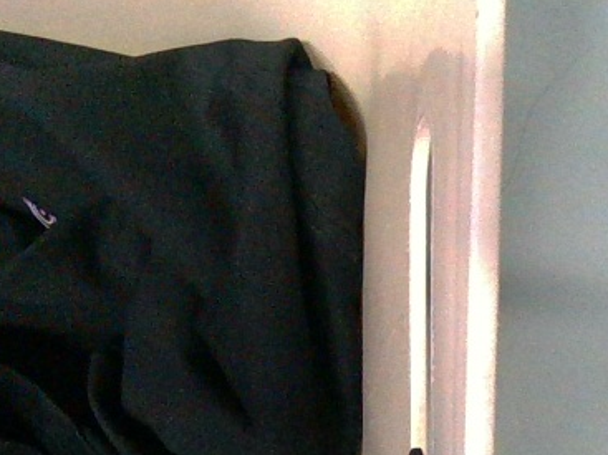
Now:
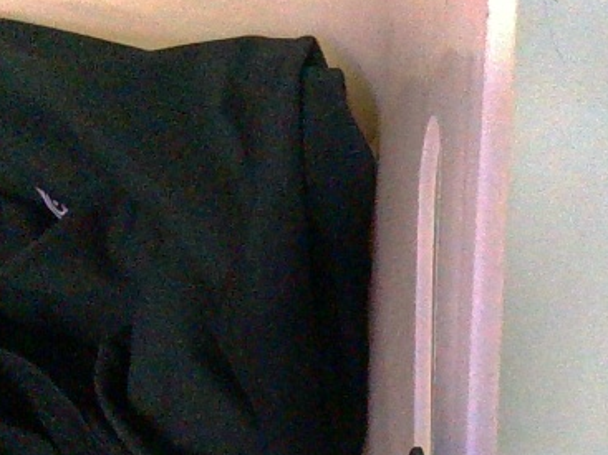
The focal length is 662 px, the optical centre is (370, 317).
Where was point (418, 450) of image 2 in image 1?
on the gripper
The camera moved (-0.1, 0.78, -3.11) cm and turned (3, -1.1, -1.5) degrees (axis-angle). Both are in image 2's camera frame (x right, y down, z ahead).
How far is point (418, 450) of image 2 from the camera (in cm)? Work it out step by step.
Same point in image 1: it moves with the camera, so can't triangulate
Depth by eye ≈ 9.6 cm
